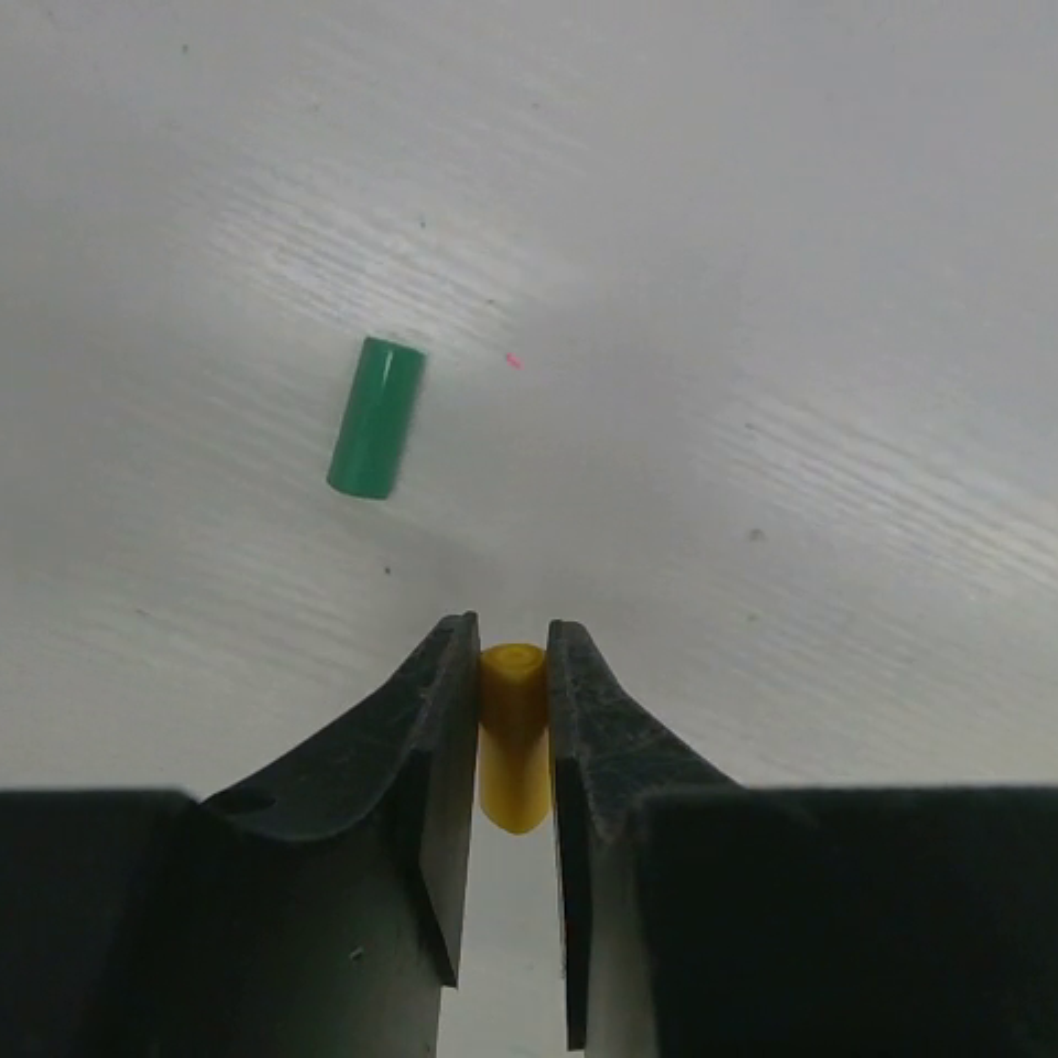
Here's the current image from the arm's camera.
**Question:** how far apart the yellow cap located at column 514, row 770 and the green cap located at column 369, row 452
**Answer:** 6.7 cm

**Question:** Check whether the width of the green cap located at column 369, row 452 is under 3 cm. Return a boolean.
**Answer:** true

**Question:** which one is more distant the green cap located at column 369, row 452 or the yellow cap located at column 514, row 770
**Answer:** the green cap

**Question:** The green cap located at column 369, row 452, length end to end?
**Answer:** 3.0 cm

